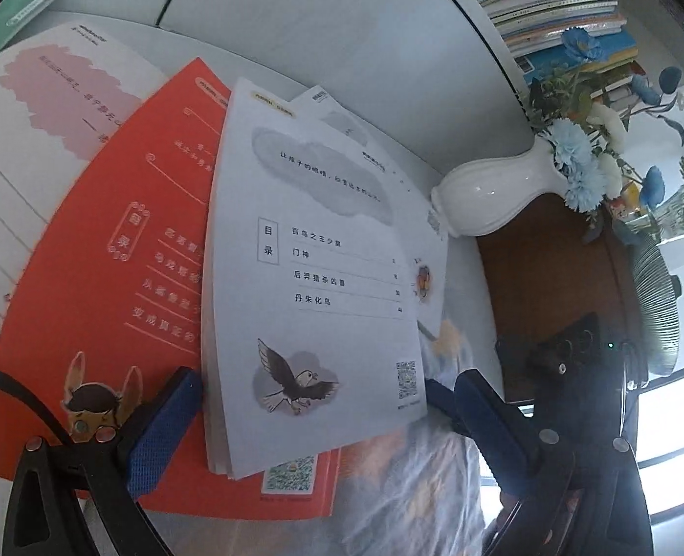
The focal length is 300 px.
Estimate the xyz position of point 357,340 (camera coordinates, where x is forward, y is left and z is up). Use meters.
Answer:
(0.173, -0.009, -0.037)

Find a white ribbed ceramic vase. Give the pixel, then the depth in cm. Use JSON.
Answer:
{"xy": [492, 198], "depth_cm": 31.2}

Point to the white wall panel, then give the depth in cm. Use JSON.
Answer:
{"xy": [330, 32], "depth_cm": 19.6}

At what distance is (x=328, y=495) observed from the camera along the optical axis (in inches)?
5.16

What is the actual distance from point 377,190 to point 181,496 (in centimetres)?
25.0

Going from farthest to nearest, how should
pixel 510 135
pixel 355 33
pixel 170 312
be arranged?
pixel 510 135
pixel 355 33
pixel 170 312

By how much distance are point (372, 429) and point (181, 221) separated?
0.503ft

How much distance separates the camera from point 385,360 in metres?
0.186

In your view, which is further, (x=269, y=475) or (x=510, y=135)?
(x=510, y=135)

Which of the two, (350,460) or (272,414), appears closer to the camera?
(272,414)

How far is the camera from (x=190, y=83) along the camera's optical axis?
5.08 inches

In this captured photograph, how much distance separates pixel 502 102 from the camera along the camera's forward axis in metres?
0.279

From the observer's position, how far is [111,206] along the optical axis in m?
0.087

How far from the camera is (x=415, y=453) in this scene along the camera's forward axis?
0.190 meters

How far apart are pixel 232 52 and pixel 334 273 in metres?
0.215

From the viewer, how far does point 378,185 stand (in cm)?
25.4

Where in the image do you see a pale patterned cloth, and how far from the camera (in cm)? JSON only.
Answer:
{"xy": [408, 511], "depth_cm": 17.0}

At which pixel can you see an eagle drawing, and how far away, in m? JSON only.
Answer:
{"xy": [295, 384], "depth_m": 0.134}

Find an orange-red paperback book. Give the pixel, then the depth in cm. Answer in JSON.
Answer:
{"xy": [125, 272], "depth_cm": 8.8}

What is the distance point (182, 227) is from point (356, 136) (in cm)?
20.5

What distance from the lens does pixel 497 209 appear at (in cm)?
31.7

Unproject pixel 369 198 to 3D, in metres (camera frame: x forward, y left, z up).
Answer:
(0.234, -0.022, 0.063)
